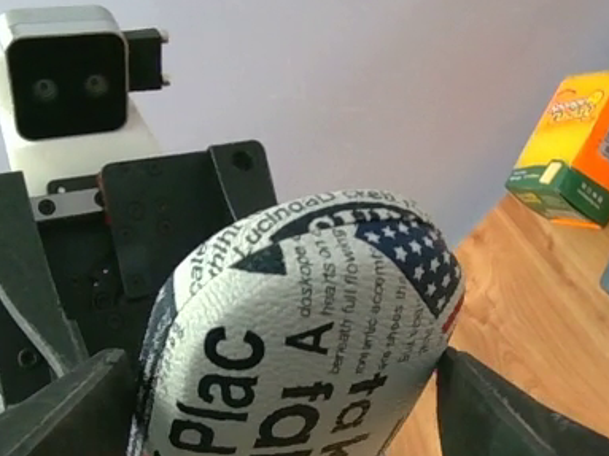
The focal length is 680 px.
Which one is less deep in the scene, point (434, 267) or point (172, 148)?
point (434, 267)

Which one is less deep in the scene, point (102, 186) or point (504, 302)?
point (102, 186)

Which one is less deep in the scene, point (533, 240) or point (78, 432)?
point (78, 432)

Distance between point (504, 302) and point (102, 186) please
50.2 cm

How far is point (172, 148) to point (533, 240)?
38.7 cm

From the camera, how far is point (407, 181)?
79.5 cm

